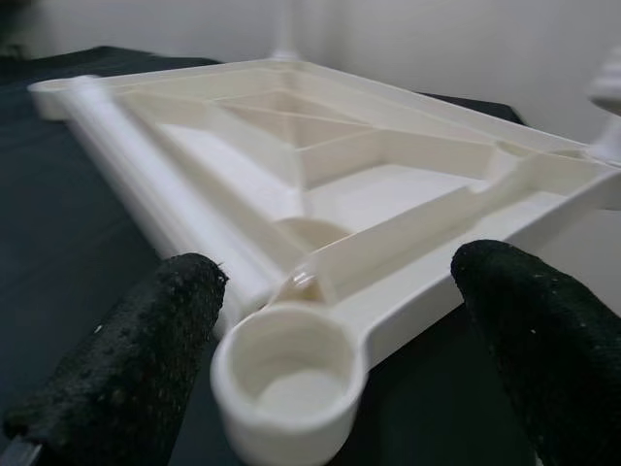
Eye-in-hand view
How far does point (479, 208) lie from the point of view of this shot?
Answer: 282 mm
how far away is point (320, 133) from the camera in this shot
Answer: 401 mm
Determine whether point (174, 167) or point (295, 388) is closer to the camera.
Answer: point (295, 388)
Looking at this photo, what's the depth of point (131, 192)?
Answer: 290 mm
How far off is point (552, 364) from whoever took this picture?
Answer: 67 mm
Can you tell how far point (574, 159) is from the camera?
Answer: 321 mm
